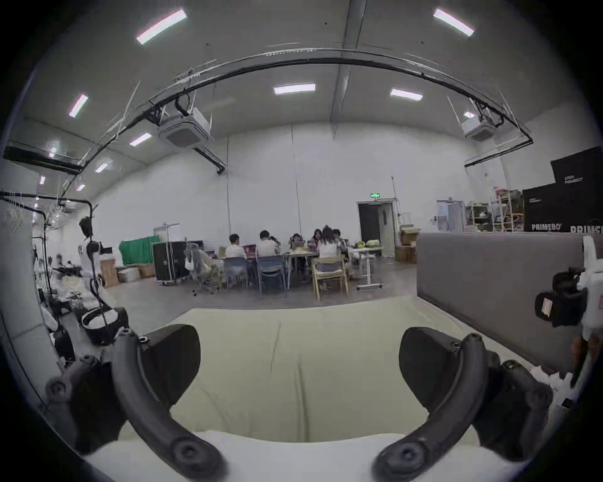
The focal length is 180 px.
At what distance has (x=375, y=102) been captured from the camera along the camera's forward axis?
469.1 cm

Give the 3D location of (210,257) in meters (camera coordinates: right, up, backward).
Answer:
(-2.165, -0.369, -3.912)

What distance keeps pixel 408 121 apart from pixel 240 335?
8897 millimetres

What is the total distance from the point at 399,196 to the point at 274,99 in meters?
5.671

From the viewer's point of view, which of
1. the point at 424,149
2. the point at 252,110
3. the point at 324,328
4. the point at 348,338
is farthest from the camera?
the point at 424,149

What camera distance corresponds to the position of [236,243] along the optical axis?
3.583 metres

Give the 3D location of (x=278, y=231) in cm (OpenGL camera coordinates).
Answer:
(-80.2, 37.2, -621.2)

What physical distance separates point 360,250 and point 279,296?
68.76 inches

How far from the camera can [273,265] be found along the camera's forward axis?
124.50 inches

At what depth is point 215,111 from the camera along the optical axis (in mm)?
4532

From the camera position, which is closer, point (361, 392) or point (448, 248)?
point (361, 392)

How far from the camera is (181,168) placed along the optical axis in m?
6.264

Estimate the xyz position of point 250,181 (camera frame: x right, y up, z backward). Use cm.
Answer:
(-190.8, 223.6, -621.9)

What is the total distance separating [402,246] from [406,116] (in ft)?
17.614

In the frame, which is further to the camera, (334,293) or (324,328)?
(334,293)

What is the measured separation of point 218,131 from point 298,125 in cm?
322.5

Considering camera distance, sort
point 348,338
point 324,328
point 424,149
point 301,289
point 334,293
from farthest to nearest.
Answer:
point 424,149 → point 301,289 → point 334,293 → point 324,328 → point 348,338

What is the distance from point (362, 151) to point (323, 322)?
6830 mm

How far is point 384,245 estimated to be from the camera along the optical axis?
22.648 feet

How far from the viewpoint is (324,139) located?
6.119 metres

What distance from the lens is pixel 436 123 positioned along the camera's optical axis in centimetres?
528.9

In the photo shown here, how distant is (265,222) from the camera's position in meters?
6.219

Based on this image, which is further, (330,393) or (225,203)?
(225,203)
